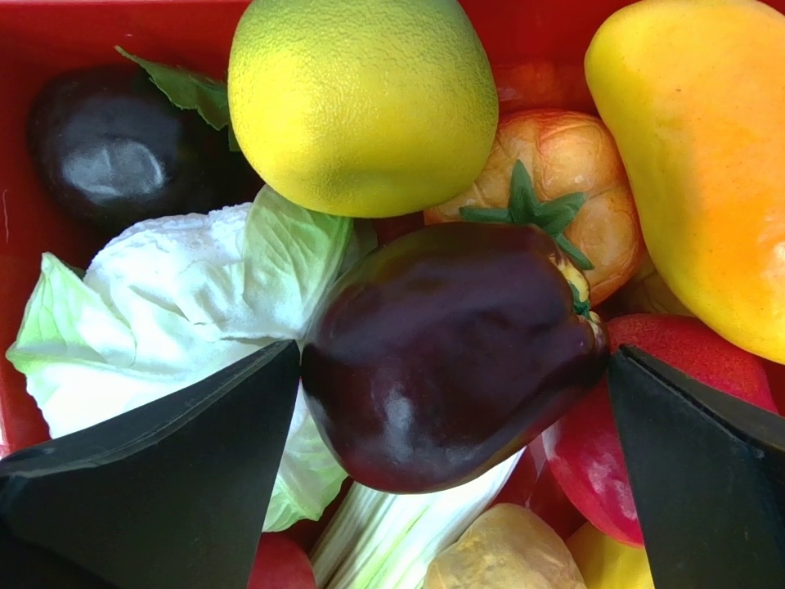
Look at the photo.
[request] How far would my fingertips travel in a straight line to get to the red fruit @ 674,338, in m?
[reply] approx. 0.068 m
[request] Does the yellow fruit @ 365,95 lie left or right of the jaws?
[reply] left
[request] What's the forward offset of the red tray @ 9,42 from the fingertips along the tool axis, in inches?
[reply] approx. 3.2 in
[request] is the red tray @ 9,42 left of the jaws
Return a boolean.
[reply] true
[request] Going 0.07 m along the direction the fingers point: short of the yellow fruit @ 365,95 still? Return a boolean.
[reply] false
